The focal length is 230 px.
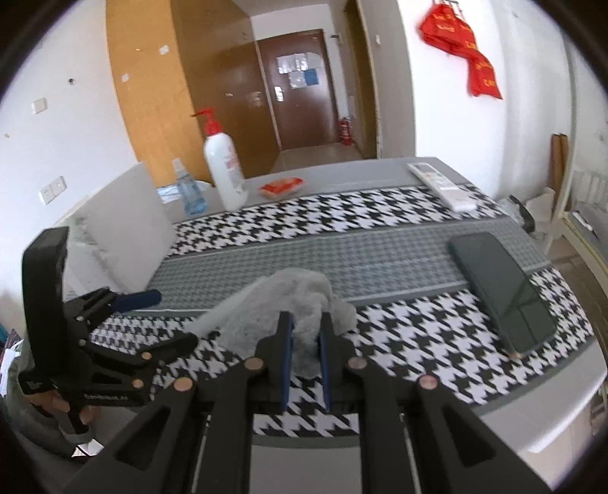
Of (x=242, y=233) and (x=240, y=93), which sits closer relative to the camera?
(x=242, y=233)

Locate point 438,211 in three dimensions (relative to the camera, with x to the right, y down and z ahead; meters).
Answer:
(0.202, -0.071, 0.304)

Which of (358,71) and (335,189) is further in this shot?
(358,71)

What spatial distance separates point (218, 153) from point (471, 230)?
40.9 cm

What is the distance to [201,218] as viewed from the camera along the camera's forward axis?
1.414 ft

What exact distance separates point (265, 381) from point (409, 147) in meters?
1.51

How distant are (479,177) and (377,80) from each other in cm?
108.2

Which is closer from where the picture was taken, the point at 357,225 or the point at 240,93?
the point at 357,225

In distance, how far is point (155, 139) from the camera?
1.19m

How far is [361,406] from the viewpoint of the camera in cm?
6.5

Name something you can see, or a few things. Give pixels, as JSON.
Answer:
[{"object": "grey cloth", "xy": [300, 304]}]

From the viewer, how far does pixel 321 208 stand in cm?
36.2

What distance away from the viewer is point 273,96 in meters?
3.01

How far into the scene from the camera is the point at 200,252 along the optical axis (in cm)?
33.6

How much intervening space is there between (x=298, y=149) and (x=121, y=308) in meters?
3.81

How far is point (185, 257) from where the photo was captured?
1.087 ft

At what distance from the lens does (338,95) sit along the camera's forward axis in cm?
297.2

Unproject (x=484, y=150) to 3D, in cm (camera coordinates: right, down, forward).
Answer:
(116.1, -69.8, 104.1)
